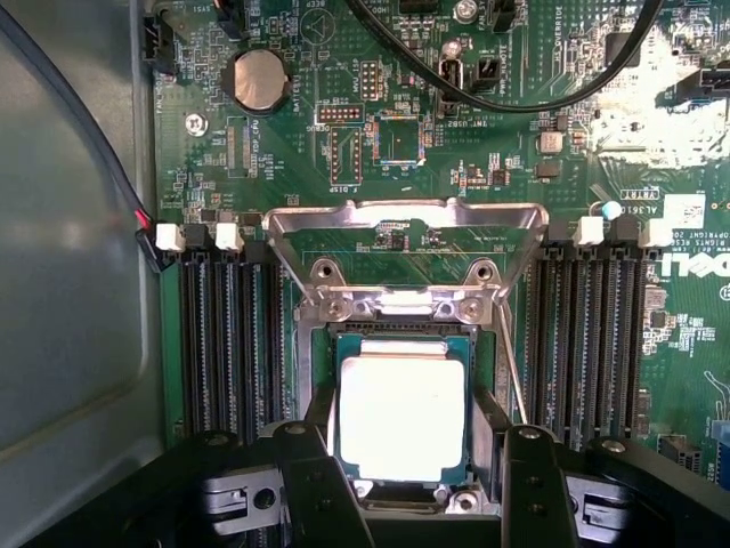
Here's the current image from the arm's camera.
Would moving the gripper rightward in the image take it from the cpu at (402,417) toward the coin battery at (259,80)? No
If a gripper meant to grasp the rightmost of the cpu at (402,417) or the coin battery at (259,80) in the image slipped onto the other one, which did it end up grasping? The coin battery
